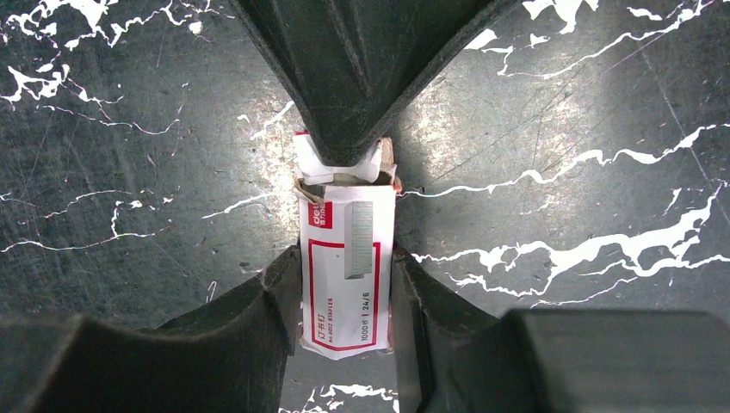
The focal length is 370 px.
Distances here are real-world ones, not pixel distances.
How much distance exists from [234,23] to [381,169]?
0.07m

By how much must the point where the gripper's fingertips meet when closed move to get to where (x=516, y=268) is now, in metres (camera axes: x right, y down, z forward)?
(0.070, 0.006, 0.004)

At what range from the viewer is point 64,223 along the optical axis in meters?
0.15

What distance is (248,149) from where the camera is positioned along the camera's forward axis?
14.4 cm

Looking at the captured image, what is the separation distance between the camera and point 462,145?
5.56 inches

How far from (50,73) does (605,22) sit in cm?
20.3

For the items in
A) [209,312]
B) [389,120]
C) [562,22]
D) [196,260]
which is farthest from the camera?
[196,260]

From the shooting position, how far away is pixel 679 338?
32 millimetres

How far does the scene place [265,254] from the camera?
0.15 m

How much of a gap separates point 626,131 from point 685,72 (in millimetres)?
27

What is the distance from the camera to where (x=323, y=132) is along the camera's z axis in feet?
0.37

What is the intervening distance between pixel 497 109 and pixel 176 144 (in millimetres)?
123

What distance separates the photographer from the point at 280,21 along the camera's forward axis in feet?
0.30

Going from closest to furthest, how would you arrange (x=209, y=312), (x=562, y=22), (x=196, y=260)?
(x=209, y=312) → (x=562, y=22) → (x=196, y=260)

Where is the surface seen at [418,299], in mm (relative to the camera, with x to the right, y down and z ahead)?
(13, 21, 89)

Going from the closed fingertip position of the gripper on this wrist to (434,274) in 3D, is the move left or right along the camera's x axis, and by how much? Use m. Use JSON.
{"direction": "right", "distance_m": 0.036}

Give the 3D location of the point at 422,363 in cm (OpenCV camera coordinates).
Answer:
(1.0, 2.7, 6.5)

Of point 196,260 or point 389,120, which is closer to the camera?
point 389,120

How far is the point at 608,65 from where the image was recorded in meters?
0.13

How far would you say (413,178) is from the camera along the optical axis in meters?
0.14

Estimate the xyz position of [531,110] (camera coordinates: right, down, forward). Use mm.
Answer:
(61, -37, 137)

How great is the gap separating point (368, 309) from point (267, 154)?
0.07m

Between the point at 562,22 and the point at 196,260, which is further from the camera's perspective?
the point at 196,260

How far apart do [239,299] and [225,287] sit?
7.6cm

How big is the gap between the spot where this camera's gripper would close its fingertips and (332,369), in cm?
5.8

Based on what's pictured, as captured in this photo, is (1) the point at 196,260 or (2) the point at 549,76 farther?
(1) the point at 196,260

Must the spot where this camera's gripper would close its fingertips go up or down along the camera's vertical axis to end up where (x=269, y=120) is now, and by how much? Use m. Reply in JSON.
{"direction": "up", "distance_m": 0.051}
